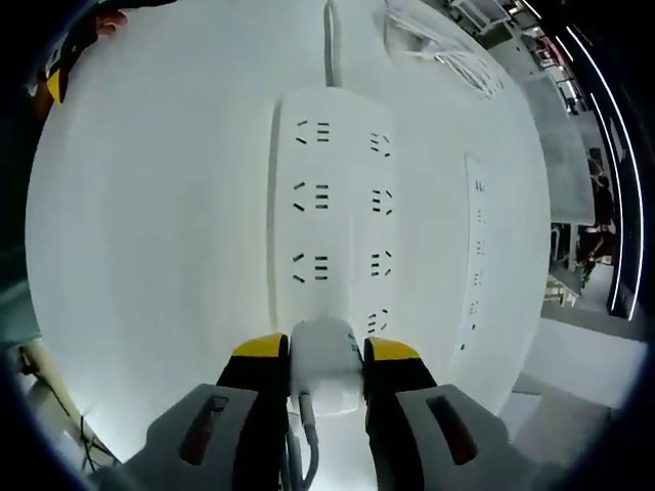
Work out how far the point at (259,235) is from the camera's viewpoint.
15.7 centimeters

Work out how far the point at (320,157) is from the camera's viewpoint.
13.9 centimeters

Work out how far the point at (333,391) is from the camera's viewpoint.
8.3 centimeters

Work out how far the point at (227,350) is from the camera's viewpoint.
15.4 centimeters

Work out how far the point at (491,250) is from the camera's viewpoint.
26.1 centimeters

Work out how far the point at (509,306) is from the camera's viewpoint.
31.0 centimeters

